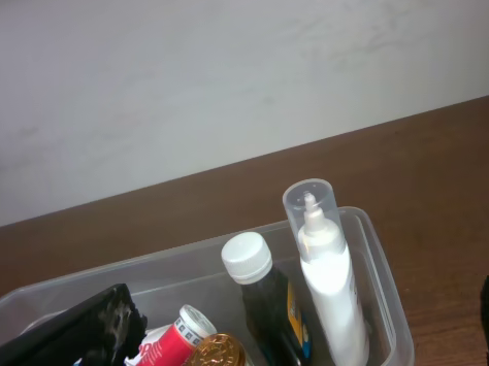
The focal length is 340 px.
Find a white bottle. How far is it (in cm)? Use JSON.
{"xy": [313, 215], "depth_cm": 19.4}
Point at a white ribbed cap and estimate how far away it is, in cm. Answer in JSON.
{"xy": [247, 253], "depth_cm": 21.3}
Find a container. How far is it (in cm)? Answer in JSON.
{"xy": [177, 276], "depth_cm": 27.8}
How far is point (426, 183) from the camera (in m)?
0.419
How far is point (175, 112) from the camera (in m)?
0.612
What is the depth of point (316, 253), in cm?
20.1
